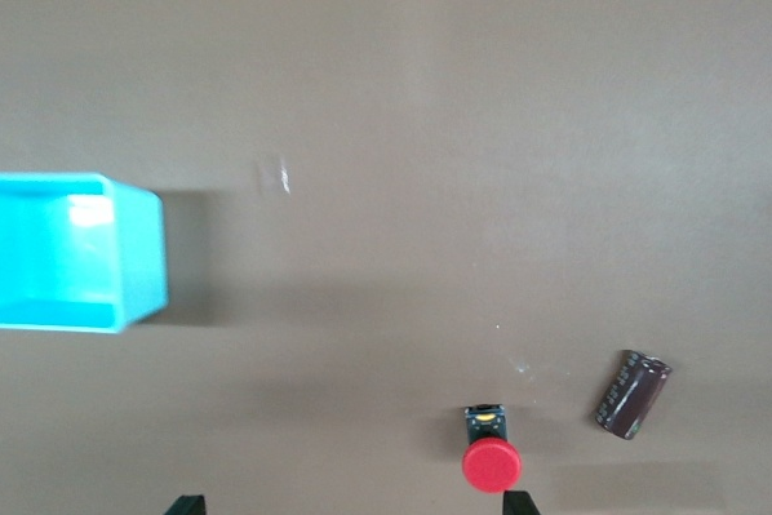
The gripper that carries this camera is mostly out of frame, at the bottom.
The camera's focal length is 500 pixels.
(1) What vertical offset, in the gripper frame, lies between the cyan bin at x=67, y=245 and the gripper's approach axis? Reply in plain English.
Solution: The TCP, moving up or down in the tool frame to center on the cyan bin, needs to go 3.9 in up.
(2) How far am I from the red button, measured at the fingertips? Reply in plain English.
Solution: The gap between the jaw tips and the red button is about 7.3 in.
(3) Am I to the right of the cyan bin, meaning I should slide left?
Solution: yes
